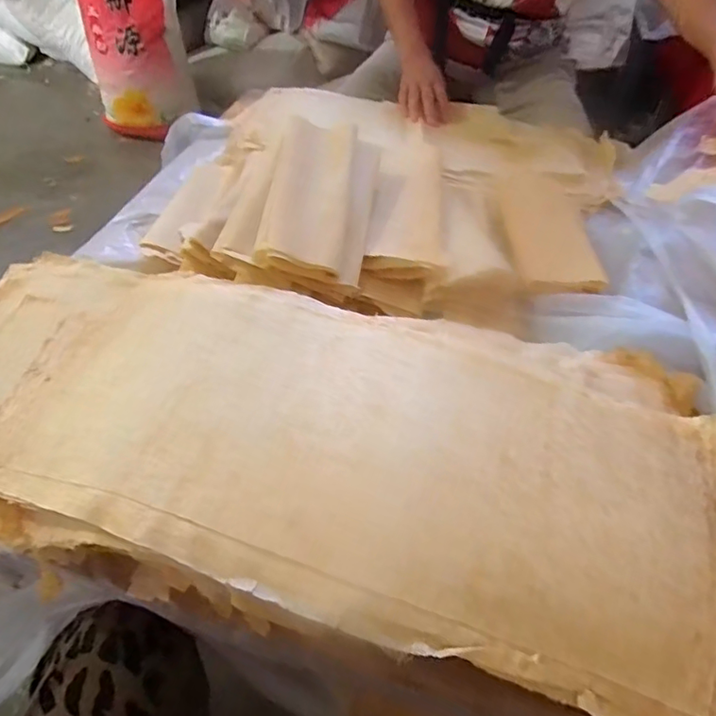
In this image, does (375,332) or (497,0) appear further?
(497,0)

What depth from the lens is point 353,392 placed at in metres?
0.49

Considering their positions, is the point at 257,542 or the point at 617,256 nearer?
the point at 257,542

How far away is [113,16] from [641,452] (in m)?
1.95

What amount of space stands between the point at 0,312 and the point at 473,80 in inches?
41.65

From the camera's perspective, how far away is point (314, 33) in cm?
202.7

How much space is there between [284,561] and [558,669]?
0.22 m

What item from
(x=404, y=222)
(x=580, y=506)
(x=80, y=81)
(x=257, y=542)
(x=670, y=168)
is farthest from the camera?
(x=80, y=81)

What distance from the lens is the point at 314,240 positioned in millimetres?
625

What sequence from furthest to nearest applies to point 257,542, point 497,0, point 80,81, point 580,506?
point 80,81
point 497,0
point 580,506
point 257,542

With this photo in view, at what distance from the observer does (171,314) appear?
56.2 cm

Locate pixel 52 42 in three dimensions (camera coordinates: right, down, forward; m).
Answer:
(-1.239, -1.277, 2.171)

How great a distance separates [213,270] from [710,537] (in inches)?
23.22

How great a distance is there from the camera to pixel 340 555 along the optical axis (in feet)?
1.33

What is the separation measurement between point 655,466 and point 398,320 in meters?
0.29

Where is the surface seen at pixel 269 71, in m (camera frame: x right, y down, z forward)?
(-0.327, -1.061, 1.981)

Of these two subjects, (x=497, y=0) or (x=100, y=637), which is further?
(x=497, y=0)

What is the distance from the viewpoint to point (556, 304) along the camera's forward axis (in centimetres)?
65.5

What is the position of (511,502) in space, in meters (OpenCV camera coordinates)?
(0.127, 0.119, 0.443)

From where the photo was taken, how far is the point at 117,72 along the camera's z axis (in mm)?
1790

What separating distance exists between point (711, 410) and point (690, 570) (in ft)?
0.61

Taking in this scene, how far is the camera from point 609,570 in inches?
16.95

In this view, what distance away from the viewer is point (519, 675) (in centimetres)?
39.7
